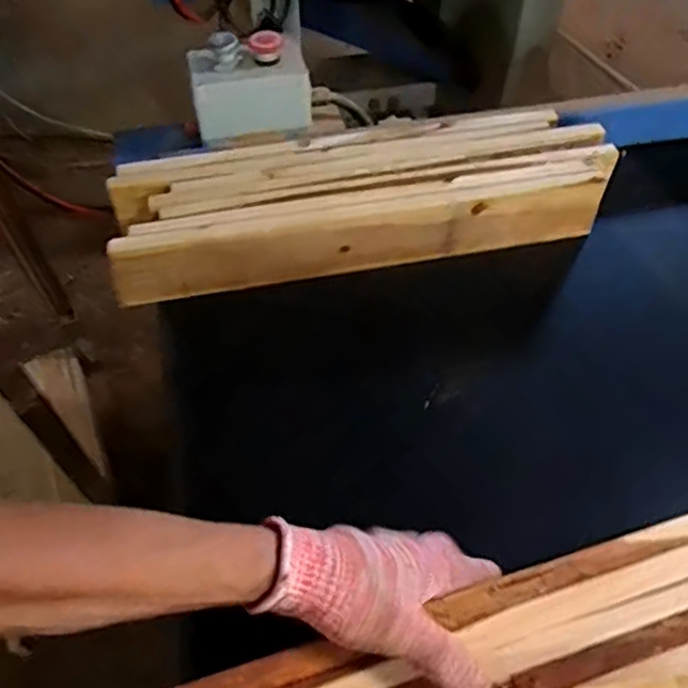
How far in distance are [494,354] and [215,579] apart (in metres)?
0.357

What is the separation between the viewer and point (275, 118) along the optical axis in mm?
741

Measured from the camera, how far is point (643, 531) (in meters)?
0.457

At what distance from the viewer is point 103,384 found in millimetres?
1694

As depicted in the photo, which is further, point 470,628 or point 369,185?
point 369,185

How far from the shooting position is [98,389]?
67.18 inches

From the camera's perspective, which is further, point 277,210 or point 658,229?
point 658,229

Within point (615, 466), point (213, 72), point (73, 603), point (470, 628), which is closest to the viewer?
point (73, 603)

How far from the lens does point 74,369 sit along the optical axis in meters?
1.432

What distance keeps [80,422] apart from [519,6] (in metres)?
1.389

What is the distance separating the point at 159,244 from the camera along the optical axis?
2.072 feet

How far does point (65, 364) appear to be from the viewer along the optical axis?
1.419 meters

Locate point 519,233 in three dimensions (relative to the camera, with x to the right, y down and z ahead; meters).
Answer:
(0.196, -0.123, 0.732)

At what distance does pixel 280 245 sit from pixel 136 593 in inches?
14.95

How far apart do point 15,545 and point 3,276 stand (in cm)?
175.4

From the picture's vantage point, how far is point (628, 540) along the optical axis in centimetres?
45.2

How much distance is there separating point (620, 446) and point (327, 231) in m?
0.359

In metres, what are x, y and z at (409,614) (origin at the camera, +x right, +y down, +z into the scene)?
(0.038, 0.159, 0.385)

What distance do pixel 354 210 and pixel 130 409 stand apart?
1.278 metres

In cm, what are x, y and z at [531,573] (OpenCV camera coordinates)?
(12.4, 15.1, 43.3)

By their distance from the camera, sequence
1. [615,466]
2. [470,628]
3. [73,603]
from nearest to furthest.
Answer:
[73,603] → [470,628] → [615,466]

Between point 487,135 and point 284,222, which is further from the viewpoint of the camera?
point 487,135

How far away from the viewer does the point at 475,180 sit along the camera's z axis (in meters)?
0.693
